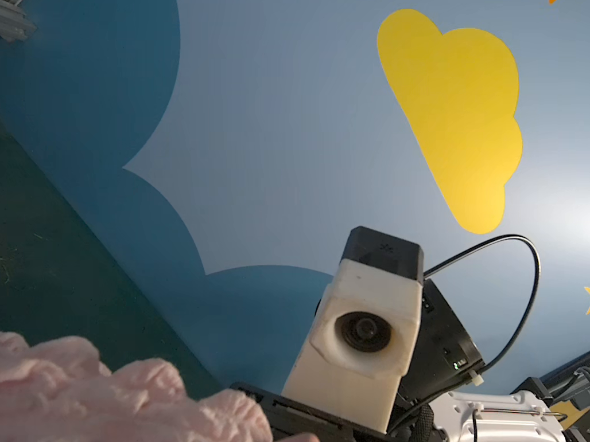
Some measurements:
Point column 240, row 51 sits 59.4 cm from the camera.
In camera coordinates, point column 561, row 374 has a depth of 63.0 cm.
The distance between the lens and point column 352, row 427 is 14.9 cm.
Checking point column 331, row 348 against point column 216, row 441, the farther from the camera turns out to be point column 331, row 348.
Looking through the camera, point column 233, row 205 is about 64.2 cm away.
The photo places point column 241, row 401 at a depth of 10.6 cm.
